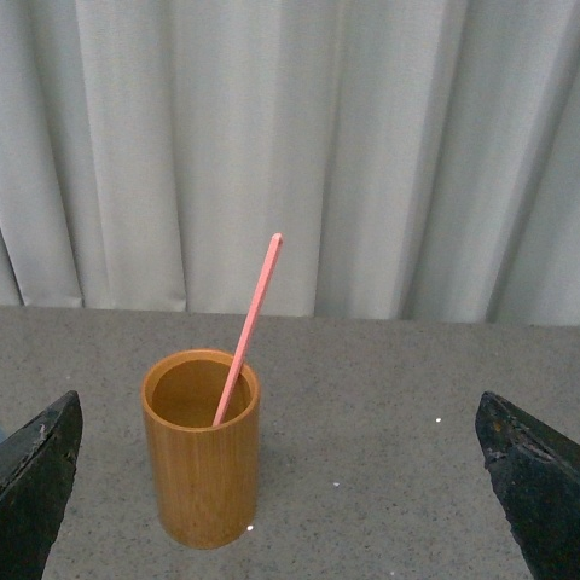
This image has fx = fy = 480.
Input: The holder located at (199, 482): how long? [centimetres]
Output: I'd guess 14.6 cm.
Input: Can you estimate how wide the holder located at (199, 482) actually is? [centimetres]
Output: The holder located at (199, 482): about 7.4 cm.
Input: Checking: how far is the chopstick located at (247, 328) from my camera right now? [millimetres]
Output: Somewhere near 338 mm.
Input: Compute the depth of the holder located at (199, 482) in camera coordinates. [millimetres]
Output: It's roughly 320 mm from the lens.
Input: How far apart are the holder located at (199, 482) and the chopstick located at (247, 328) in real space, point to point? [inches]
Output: 4.3 in
